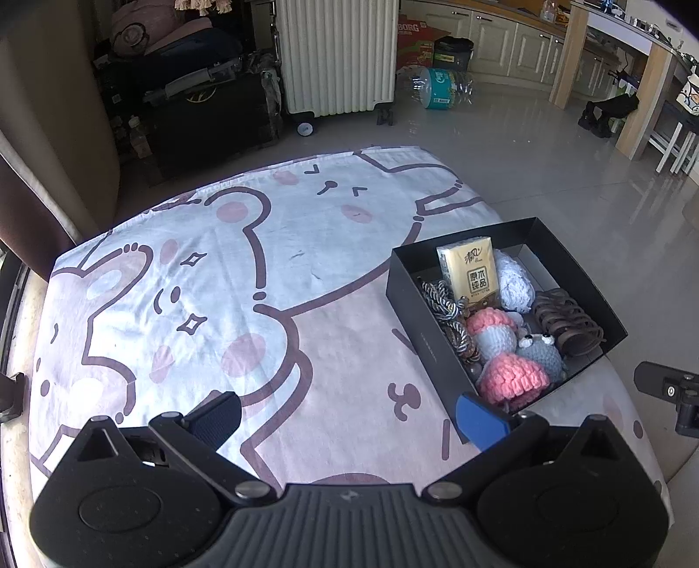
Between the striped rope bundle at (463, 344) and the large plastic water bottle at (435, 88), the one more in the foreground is the striped rope bundle.
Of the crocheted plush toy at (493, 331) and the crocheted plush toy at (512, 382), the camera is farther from the crocheted plush toy at (493, 331).
